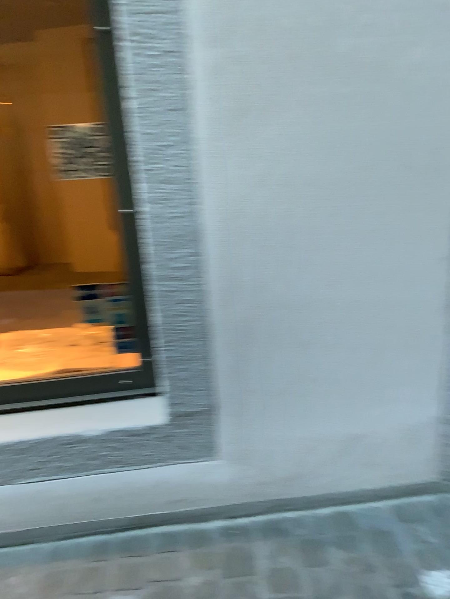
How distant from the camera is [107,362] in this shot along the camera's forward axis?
1.66 metres

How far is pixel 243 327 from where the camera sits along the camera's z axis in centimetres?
144

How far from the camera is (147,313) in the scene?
4.81 feet

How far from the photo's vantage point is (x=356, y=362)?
1.51 m

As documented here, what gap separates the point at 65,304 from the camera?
3947mm

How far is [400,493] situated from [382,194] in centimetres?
100

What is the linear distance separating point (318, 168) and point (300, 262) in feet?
0.84

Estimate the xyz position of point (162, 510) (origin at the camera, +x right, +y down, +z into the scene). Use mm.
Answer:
(-198, 692, 1589)

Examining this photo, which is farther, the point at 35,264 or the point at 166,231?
the point at 35,264

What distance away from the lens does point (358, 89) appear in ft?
4.20

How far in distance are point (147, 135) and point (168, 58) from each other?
0.62 ft

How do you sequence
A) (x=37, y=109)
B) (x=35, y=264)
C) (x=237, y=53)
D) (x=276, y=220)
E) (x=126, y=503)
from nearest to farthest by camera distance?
(x=237, y=53)
(x=276, y=220)
(x=126, y=503)
(x=37, y=109)
(x=35, y=264)

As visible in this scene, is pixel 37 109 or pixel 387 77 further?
pixel 37 109

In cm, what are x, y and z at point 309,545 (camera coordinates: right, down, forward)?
(26, 76, 150)

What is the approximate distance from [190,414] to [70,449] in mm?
373

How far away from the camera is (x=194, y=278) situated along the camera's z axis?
1.39 meters

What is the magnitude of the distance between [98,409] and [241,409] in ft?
1.45

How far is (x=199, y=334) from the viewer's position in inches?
56.6

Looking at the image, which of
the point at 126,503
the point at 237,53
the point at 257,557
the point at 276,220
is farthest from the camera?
the point at 126,503

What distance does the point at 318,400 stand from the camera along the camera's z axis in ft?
5.03

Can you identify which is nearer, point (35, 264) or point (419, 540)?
point (419, 540)

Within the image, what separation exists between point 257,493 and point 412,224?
3.15 feet

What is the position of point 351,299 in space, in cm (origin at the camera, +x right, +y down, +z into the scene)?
(37, 2, 145)
